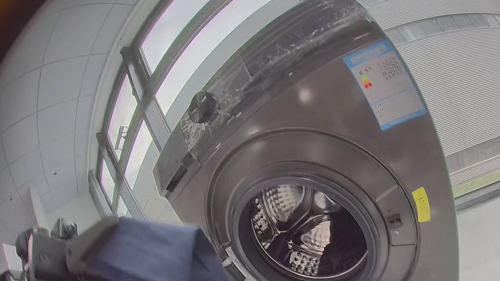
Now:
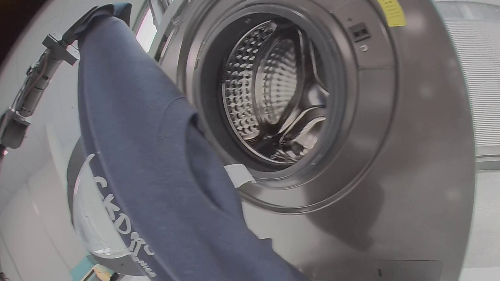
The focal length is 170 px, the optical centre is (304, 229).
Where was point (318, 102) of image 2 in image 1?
[325, 207]
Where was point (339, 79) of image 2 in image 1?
[376, 251]
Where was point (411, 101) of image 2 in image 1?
[422, 263]
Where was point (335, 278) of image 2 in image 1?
out of view
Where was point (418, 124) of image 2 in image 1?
[425, 273]
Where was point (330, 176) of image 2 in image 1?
out of view
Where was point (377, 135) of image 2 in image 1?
[398, 280]
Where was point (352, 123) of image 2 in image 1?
[382, 274]
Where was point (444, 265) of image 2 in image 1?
out of view
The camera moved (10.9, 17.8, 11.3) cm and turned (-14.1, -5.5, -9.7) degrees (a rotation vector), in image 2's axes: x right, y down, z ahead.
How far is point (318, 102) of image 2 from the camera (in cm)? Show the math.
Same point in image 1: (325, 207)
Lens distortion: too large to triangulate
Depth by eye ≈ 42.5 cm
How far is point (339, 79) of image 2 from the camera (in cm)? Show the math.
Same point in image 1: (376, 251)
Lens distortion: too large to triangulate
Depth by eye ≈ 16.4 cm
